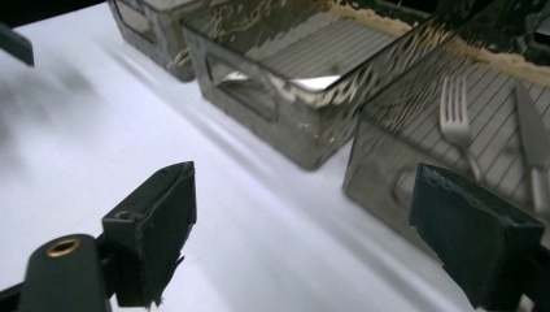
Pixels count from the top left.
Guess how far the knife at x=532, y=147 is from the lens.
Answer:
228 mm
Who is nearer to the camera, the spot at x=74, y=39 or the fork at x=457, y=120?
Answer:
the fork at x=457, y=120
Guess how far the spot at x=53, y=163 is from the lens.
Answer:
238 mm
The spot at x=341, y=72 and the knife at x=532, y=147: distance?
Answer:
179 mm
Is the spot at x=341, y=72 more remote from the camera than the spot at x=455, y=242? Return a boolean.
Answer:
true
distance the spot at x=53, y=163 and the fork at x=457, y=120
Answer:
352 mm
